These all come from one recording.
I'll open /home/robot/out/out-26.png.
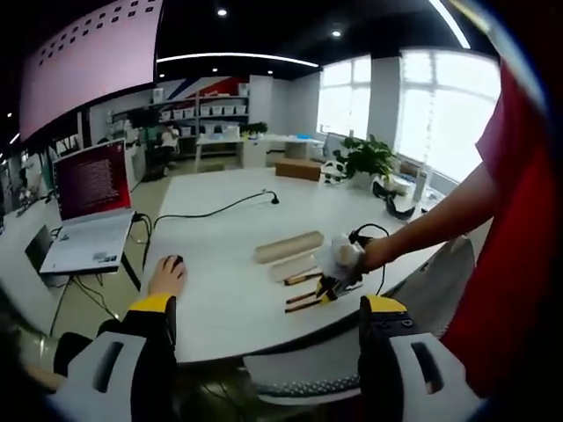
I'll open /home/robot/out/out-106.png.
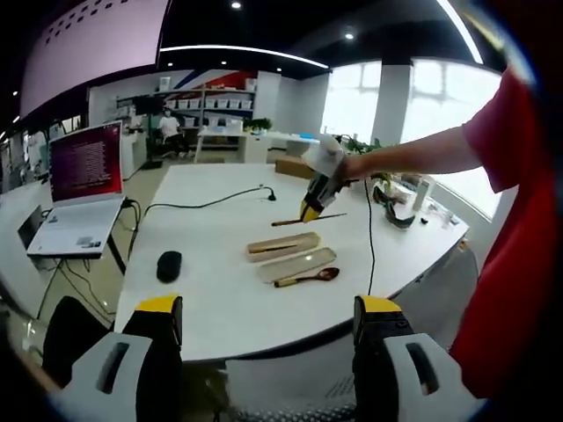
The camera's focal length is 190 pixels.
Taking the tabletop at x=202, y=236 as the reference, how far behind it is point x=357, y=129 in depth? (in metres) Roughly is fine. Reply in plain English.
Point x=357, y=129 is 2.8 m farther back.
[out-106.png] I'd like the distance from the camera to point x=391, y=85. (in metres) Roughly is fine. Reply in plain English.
2.2 m, roughly.
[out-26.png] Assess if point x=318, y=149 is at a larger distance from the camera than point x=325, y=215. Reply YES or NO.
YES.
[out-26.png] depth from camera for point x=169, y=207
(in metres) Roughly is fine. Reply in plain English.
The camera is 0.8 m from point x=169, y=207.
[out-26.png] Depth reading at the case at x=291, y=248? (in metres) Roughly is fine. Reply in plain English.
Around 0.6 m.
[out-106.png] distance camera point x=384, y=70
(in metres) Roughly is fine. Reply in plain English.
2.2 m from the camera.
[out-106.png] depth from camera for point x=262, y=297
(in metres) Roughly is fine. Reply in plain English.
Estimated at 0.4 m.
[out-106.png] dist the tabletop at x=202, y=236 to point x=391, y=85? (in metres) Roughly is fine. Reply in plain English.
Best guess: 3.5 m.
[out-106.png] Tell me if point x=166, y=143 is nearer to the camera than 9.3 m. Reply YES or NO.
YES.
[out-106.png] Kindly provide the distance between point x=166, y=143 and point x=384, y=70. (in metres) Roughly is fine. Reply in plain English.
5.0 m
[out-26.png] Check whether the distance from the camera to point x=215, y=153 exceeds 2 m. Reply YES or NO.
YES.
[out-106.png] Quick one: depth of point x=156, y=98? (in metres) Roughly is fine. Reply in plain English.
Close to 2.8 m.
